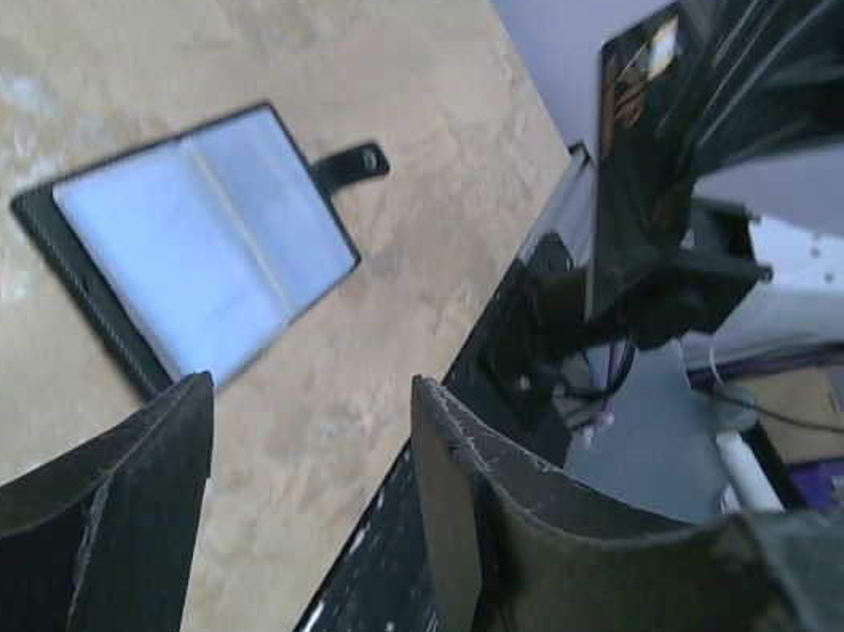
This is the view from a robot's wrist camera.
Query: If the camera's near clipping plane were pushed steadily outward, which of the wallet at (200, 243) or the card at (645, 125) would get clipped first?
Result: the card
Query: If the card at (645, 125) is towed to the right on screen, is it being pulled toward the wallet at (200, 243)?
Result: no
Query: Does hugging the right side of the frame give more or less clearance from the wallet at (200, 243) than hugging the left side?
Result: more
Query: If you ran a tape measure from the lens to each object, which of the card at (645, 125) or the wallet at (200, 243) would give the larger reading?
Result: the wallet
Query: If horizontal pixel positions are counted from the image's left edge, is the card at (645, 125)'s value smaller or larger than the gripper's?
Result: larger
